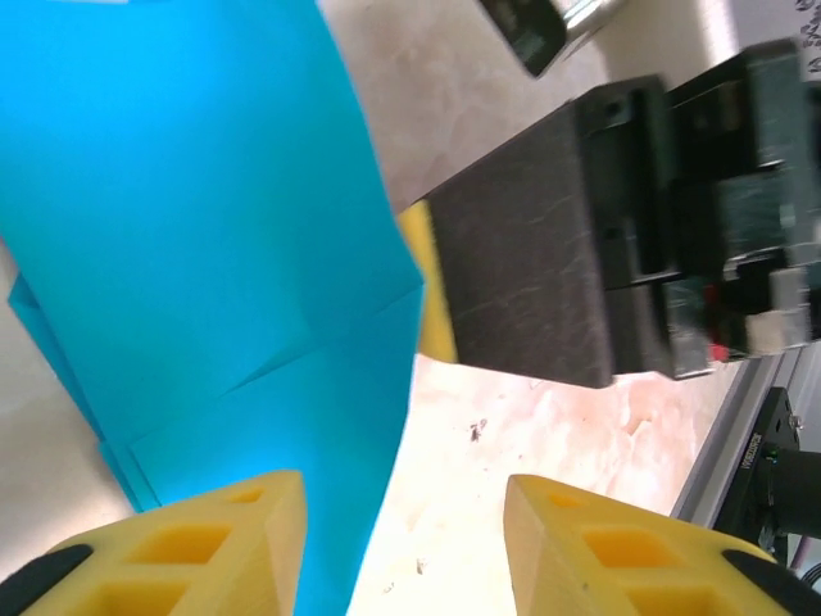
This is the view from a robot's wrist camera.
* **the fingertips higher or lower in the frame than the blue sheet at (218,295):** Lower
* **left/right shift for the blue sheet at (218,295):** Left 51 mm
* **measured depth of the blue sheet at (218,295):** 136 mm
